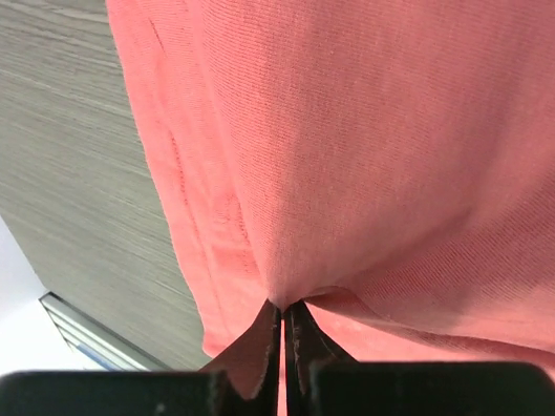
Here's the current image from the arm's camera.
[request] Does the extended centerline of the gripper come within 4 centimeters of the pink cloth at <399, 158>?
[reply] no
[request] What distance is the pink cloth at <399, 158> from the camera at?
[reply] 11.0 centimeters
